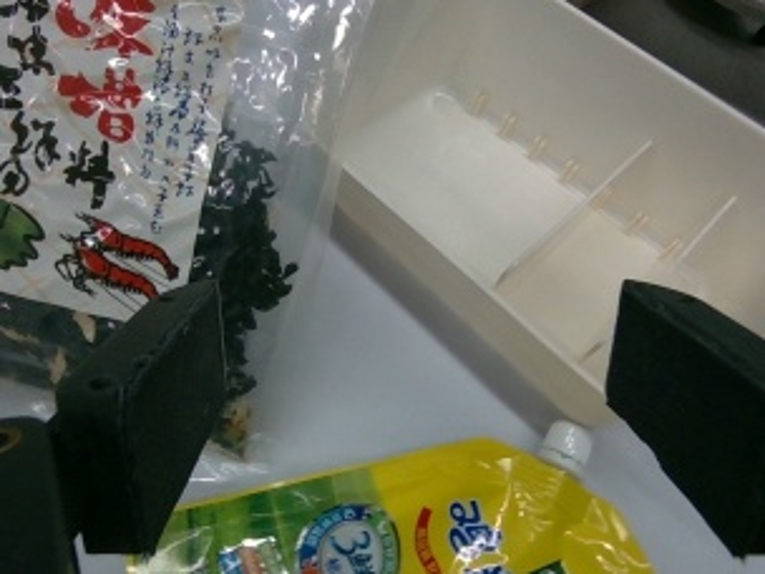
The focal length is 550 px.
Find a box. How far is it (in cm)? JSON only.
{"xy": [554, 174], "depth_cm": 34.0}
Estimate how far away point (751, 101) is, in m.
1.35
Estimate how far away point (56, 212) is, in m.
0.19
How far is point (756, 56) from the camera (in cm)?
145.5
